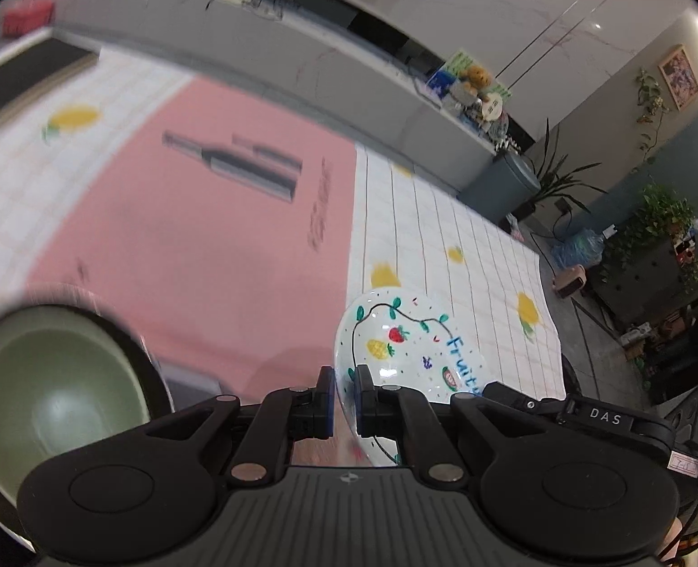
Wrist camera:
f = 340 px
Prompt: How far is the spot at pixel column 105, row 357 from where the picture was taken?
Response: about 11.9 cm

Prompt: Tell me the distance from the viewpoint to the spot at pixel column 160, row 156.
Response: about 29.9 cm

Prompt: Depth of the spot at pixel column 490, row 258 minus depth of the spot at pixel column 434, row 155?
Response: about -92.2 cm

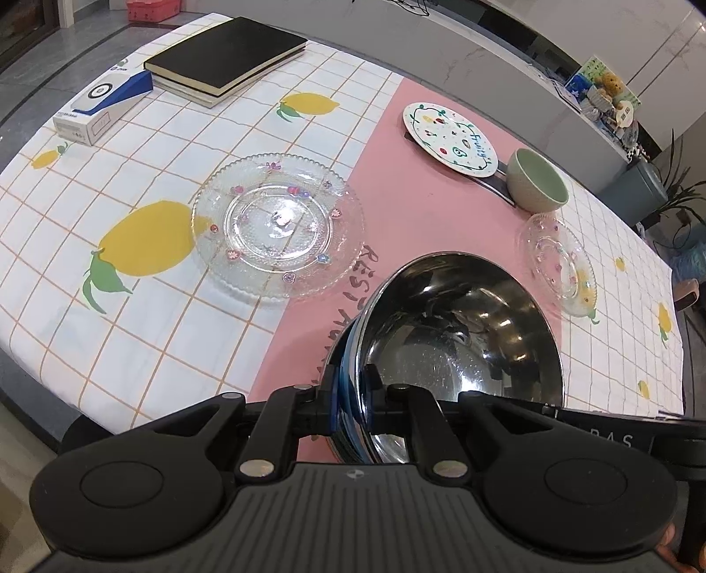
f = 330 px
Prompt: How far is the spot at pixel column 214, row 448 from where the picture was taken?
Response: about 6.7 cm

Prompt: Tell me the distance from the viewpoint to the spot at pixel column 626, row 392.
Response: about 33.6 cm

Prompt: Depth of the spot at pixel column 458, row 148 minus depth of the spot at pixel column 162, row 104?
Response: about 9.9 cm

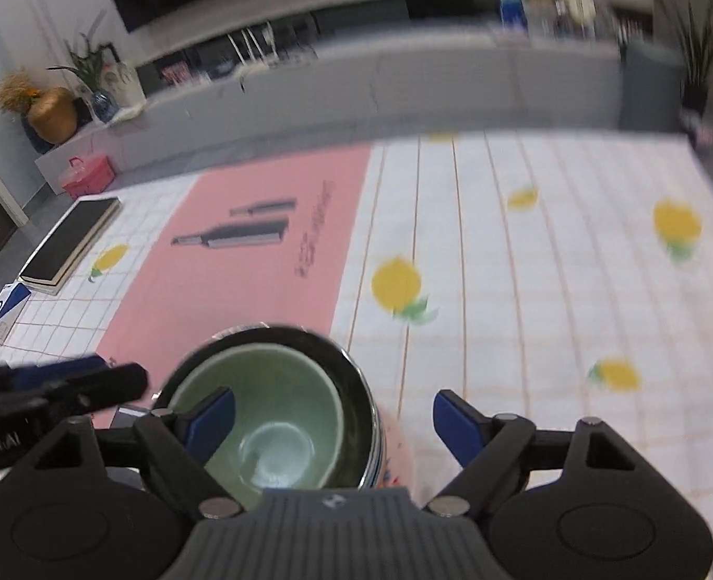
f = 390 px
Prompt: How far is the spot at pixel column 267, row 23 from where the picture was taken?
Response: about 133.6 cm

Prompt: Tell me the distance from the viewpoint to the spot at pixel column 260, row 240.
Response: about 44.8 cm

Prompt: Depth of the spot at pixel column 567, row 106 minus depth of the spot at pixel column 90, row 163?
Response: about -39.8 cm

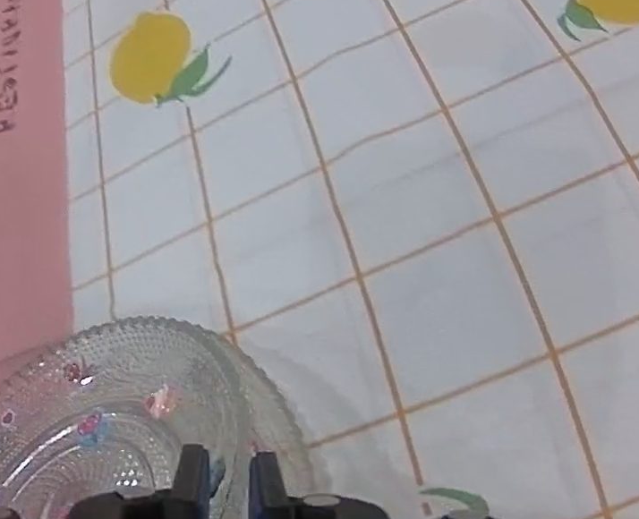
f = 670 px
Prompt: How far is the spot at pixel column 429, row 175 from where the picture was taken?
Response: about 22.3 cm

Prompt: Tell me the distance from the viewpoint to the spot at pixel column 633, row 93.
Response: about 20.4 cm

